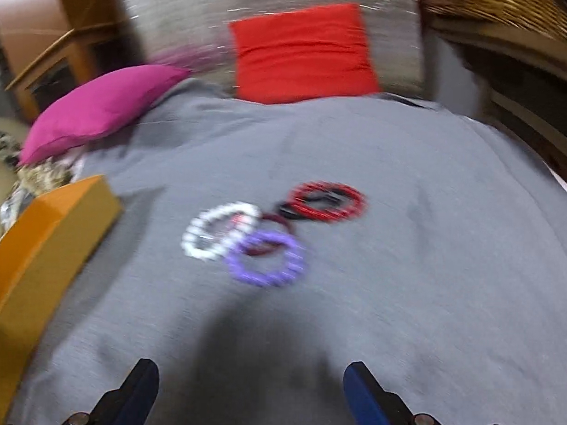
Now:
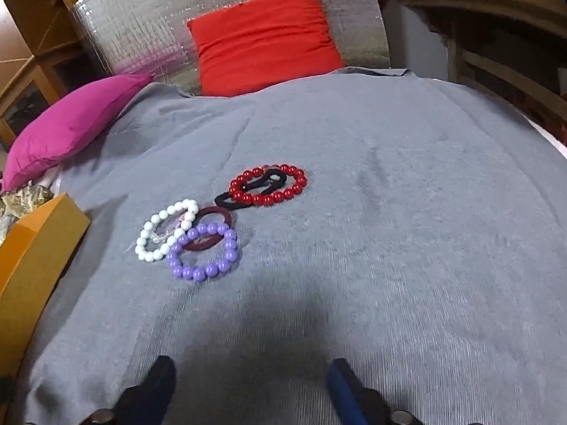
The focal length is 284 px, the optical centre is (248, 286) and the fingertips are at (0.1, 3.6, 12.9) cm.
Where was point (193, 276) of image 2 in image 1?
[255, 281]
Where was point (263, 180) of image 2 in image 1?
[322, 197]
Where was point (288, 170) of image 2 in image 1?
[347, 191]
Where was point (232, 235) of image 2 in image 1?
[297, 246]
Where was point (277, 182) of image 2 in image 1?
[337, 201]
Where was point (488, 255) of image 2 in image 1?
[514, 293]
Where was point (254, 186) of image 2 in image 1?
[313, 201]
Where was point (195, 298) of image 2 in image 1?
[258, 304]
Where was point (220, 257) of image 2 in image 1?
[283, 266]
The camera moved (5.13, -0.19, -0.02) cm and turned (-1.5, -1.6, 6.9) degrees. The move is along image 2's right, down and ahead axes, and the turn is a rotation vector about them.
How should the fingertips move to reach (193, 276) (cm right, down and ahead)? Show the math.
Same point in image 1: (255, 281)
Lens distortion: small
With the camera's turn undone = (255, 281) rotated by (1.5, 1.6, -6.9) degrees = (262, 272)
Disparity in x = 262 − 193 = 69 px
Pixels from centre = 262 − 248 = 14 px
Depth = (focal length × move right − pixels from centre × move ahead) / disparity = (284 × 5.13 − 14 × (-0.02)) / 69 = (1456.92 − (-0.28)) / 69 = 1457.2 / 69 = 21.1 cm
Right of the camera = (x − centre x) × depth / focal length = (193 − 248) × 21.1 / 284 = -4.1 cm
Down from the camera = (y − centre y) × depth / focal length = (276 − 286) × 21.1 / 284 = -0.7 cm
Offset = (right, down, depth) − fingertips = (-4.1, -0.7, 21.1) − (0.1, 3.6, 12.9) = (-4.2, -4.3, 8.2) cm
Between the fingers? no
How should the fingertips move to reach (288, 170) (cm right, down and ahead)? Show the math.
Same point in image 1: (347, 191)
Lens distortion: too large to triangulate
Depth by eye ≈ 24.4 cm
Right of the camera ≈ 3.7 cm
Down from the camera ≈ -10.7 cm
Offset = (right, down, depth) − fingertips = (3.7, -10.7, 24.4) − (0.1, 3.6, 12.9) = (3.6, -14.3, 11.5) cm
Between the fingers? no
